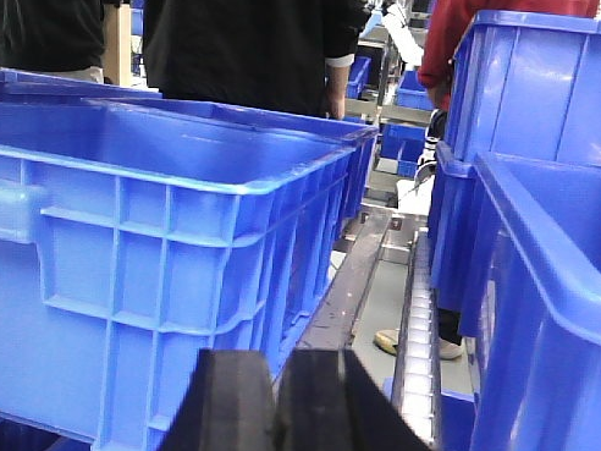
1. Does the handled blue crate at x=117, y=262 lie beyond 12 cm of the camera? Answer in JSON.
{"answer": true}
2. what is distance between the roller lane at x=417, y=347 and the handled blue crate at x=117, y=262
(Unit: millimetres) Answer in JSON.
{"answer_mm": 366}
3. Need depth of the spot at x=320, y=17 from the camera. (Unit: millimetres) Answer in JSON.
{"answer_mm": 1301}
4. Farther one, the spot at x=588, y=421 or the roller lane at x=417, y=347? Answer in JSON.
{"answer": "roller lane at x=417, y=347"}
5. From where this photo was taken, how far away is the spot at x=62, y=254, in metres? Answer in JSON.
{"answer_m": 0.300}
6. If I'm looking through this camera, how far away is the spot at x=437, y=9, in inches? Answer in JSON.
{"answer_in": 56.2}
